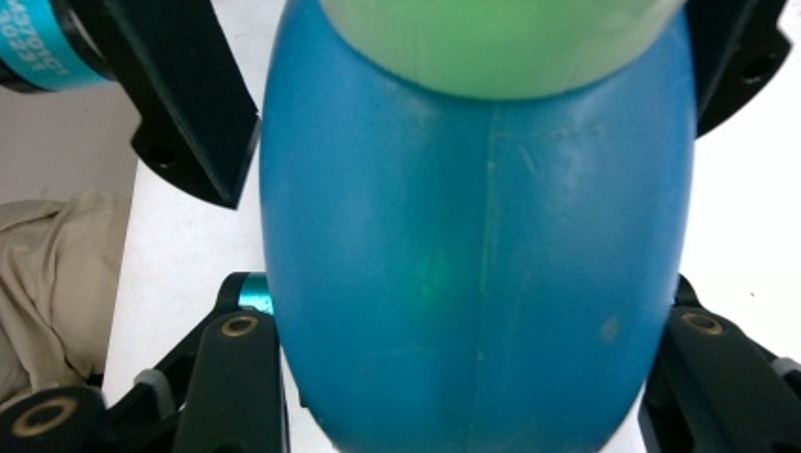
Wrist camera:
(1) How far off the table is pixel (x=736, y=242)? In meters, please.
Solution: about 0.000 meters
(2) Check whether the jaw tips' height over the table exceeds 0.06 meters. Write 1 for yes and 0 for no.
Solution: 1
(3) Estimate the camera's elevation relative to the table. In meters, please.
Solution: about 0.236 meters
